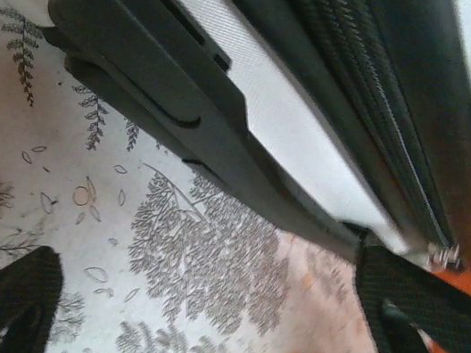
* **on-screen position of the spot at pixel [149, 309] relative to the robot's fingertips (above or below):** below
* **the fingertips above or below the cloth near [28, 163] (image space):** below
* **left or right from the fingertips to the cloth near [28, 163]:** left
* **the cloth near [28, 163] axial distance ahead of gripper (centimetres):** 3
